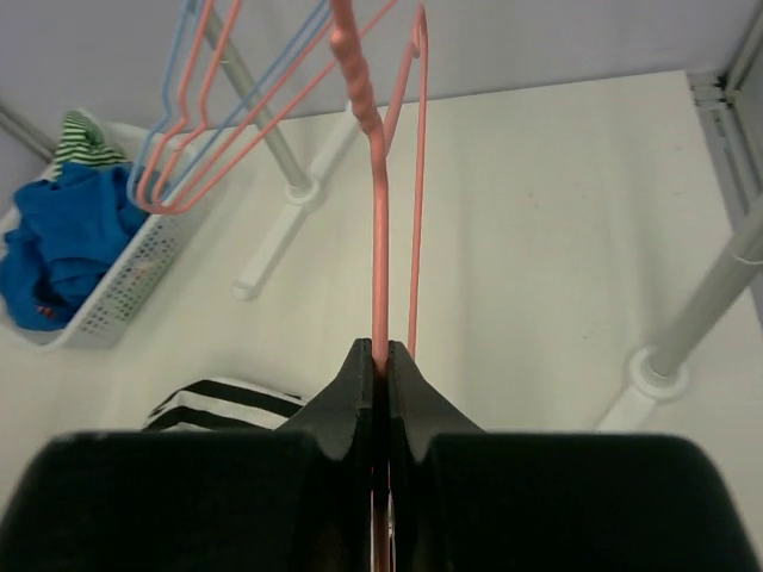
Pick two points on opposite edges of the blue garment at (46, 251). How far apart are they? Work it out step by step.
Actual size ≈ 22.5 cm
Endpoints: (6, 306), (109, 168)
Apparent size = √((109 − 6)² + (306 − 168)²) = 172 px
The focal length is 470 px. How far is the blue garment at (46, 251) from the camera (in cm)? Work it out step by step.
Depth = focal length × actual size ÷ apparent size = 470 × 22.5 ÷ 172 = 61.5 cm
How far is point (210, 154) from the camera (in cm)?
80.9
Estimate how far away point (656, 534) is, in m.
0.03
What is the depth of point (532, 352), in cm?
53.9
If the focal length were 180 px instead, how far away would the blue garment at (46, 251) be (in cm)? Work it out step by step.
Depth = focal length × actual size ÷ apparent size = 180 × 22.5 ÷ 172 = 23.5 cm
